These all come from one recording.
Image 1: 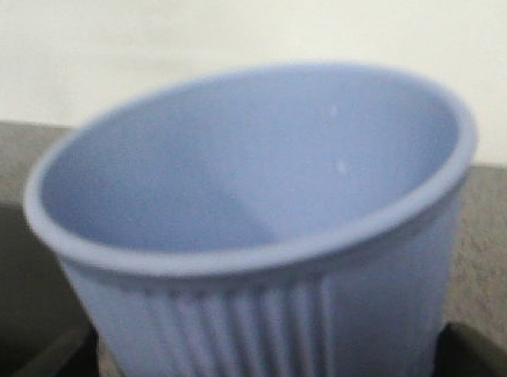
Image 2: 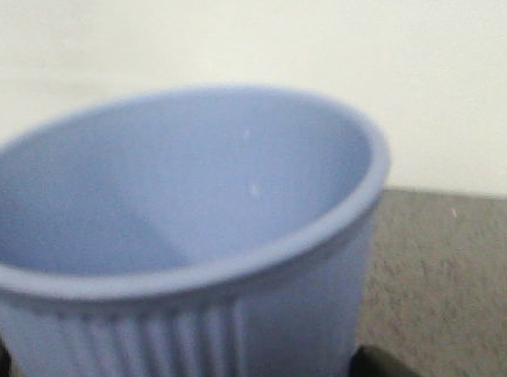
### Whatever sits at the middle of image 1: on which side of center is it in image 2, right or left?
left

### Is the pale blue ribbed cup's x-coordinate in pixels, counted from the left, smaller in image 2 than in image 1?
yes

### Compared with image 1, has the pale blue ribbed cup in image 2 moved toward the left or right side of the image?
left

